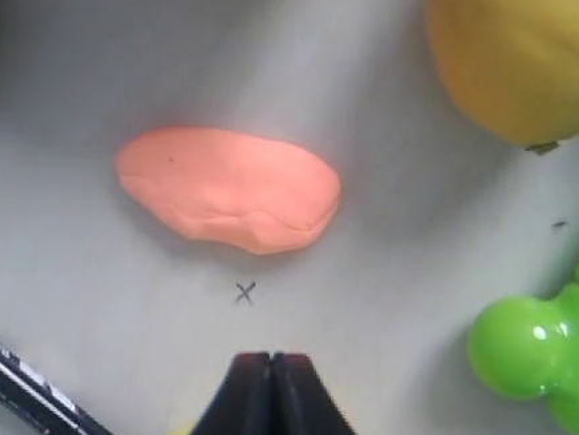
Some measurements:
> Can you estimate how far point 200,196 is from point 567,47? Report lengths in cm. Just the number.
11.0
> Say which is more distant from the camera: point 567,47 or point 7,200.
point 7,200
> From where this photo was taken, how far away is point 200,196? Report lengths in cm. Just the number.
20.6
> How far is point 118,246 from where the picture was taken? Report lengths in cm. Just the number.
22.1
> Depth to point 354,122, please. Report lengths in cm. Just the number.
21.1
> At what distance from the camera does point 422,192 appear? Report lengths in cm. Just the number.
21.4
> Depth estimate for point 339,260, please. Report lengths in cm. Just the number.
21.9
